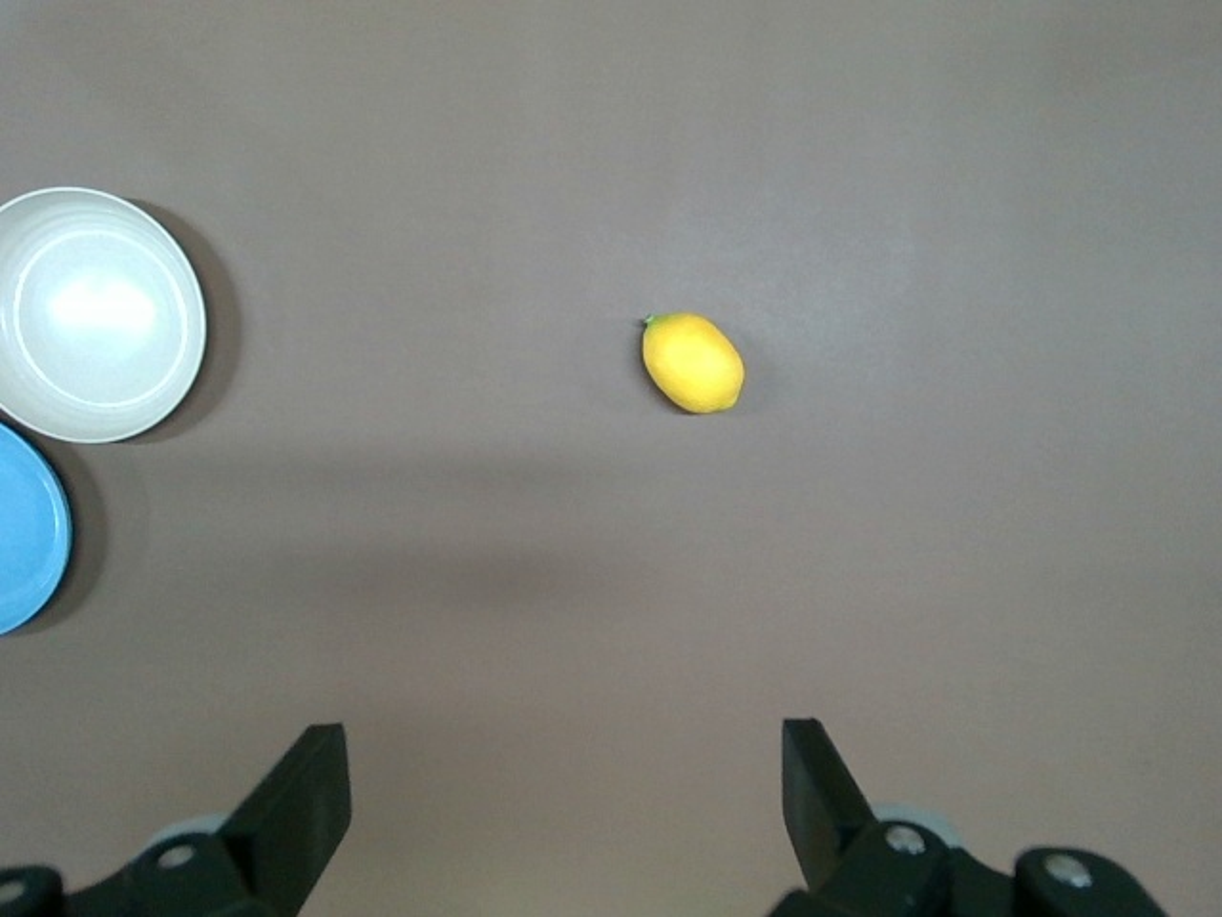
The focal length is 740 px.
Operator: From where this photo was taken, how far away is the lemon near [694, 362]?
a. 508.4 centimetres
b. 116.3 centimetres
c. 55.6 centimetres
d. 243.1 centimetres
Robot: c
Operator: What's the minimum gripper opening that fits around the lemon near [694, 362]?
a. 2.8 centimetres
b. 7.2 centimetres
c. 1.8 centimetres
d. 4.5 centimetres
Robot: b
